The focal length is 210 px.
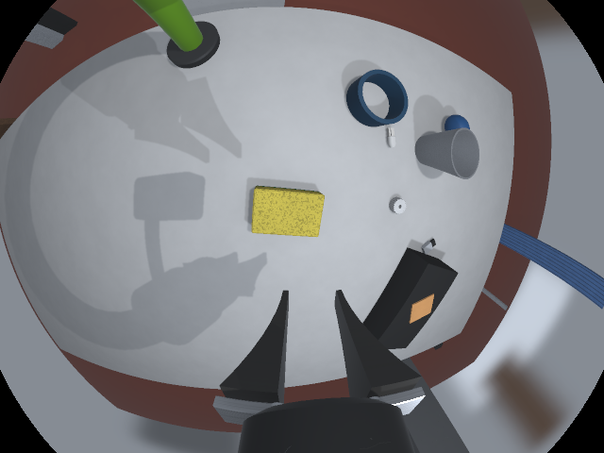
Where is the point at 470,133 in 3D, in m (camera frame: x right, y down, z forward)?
(0.275, -0.152, 0.237)

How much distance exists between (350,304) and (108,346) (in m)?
0.79

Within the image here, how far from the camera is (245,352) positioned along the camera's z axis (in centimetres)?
44.4

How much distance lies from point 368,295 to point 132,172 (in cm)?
54.0

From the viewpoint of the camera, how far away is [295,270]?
382 millimetres

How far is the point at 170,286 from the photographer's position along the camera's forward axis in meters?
0.35

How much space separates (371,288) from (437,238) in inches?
7.84

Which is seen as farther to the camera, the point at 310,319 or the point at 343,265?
the point at 310,319

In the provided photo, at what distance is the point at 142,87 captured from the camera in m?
0.22

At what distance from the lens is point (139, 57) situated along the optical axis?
0.651ft

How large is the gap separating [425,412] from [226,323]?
1.45 meters

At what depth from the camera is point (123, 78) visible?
206mm

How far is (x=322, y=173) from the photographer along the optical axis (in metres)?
0.33

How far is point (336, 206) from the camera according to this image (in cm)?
35.3

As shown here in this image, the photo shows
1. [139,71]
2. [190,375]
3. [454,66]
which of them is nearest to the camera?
[139,71]

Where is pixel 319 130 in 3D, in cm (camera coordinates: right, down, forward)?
(2.8, -15.2, 30.6)

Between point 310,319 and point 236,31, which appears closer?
point 236,31

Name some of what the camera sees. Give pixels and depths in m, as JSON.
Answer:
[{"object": "sponge", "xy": [287, 211], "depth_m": 0.309}, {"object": "cup", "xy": [441, 152], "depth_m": 0.263}, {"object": "tile", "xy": [421, 308], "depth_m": 0.376}, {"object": "plug", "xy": [391, 137], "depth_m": 0.312}, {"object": "gear", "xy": [397, 205], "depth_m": 0.353}, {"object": "box", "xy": [406, 293], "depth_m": 0.369}]
